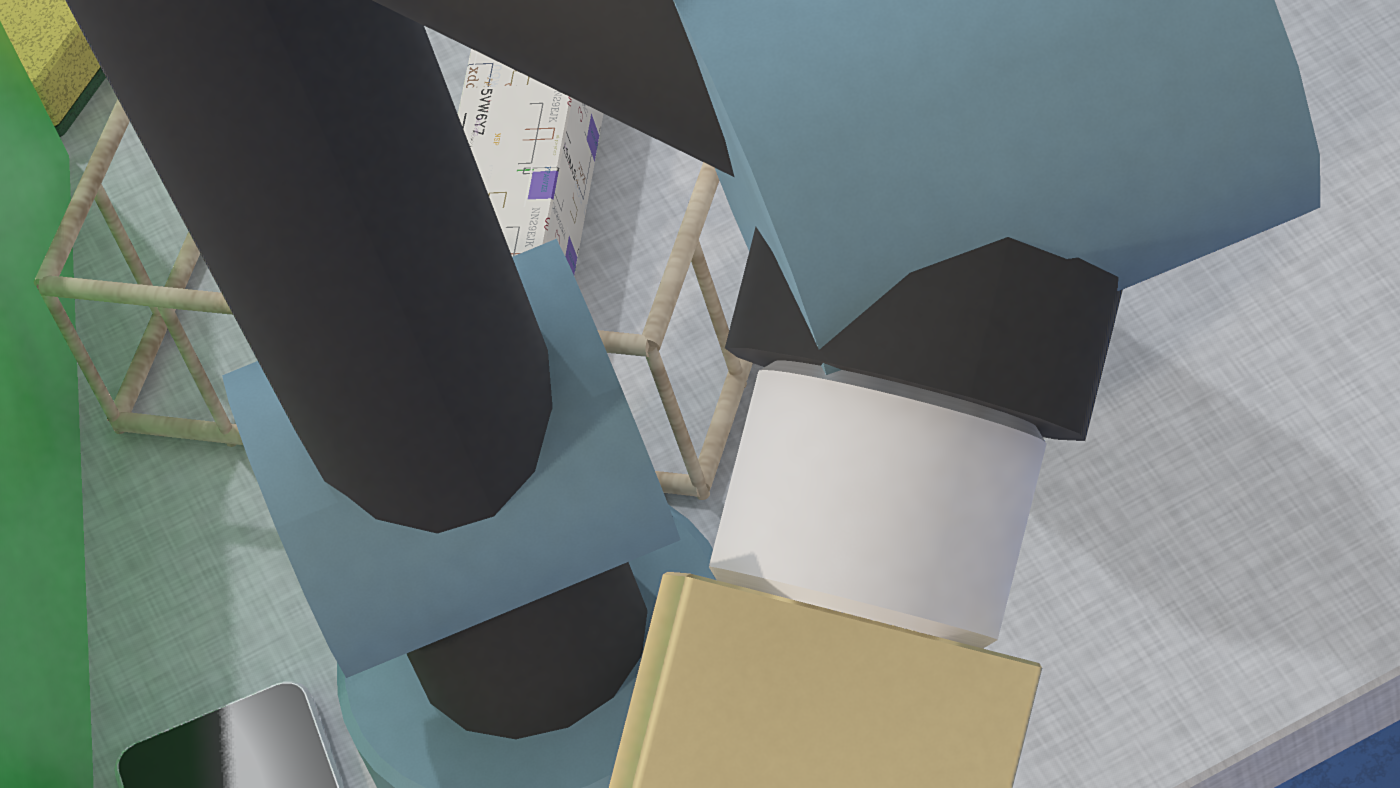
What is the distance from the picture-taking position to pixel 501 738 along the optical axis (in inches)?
55.86

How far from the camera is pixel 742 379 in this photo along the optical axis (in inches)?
60.11

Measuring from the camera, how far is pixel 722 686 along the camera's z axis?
89.8 centimetres

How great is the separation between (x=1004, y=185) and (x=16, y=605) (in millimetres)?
643

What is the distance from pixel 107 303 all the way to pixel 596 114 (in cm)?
20.5

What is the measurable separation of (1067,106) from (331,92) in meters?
0.253

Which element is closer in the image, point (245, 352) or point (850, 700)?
point (850, 700)

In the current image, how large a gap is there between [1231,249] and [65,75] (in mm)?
480

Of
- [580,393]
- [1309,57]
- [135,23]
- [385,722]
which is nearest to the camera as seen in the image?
[135,23]

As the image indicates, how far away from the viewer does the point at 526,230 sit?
155.0 cm

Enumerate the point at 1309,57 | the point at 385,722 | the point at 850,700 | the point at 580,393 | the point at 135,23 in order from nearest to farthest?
the point at 850,700, the point at 135,23, the point at 580,393, the point at 385,722, the point at 1309,57

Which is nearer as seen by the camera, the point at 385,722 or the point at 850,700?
the point at 850,700

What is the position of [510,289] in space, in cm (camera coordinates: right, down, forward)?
(-5.6, -3.1, 124.0)

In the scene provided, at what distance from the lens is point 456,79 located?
165.9 cm

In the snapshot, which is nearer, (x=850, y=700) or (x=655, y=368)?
(x=850, y=700)

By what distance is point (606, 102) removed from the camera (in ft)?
3.046

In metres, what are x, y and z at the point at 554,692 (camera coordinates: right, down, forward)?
(-0.049, 0.100, 1.399)

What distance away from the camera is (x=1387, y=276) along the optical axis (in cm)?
150.1

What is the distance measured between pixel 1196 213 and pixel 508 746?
563 mm

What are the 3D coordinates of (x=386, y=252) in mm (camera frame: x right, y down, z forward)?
(-86, -39, 1146)

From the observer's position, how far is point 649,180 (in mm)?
1605

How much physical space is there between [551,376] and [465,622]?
9.0 cm

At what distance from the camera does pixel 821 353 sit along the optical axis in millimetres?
895
